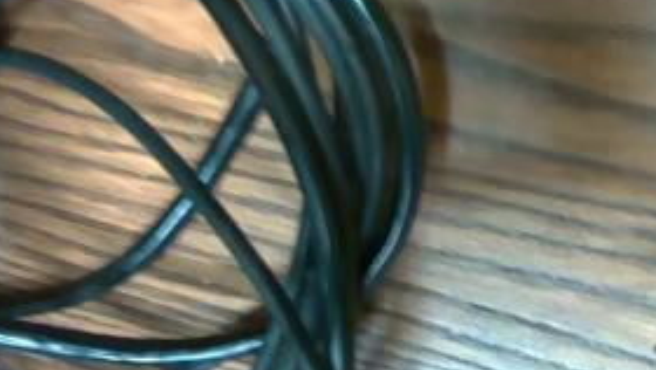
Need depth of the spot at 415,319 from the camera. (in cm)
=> roughly 13.6 cm
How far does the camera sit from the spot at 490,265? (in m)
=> roughly 0.129 m
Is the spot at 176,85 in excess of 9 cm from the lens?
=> yes
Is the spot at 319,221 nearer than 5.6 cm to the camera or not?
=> no
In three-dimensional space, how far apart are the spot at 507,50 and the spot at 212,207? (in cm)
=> roughly 5.7 cm
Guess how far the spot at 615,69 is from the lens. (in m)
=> roughly 0.114 m
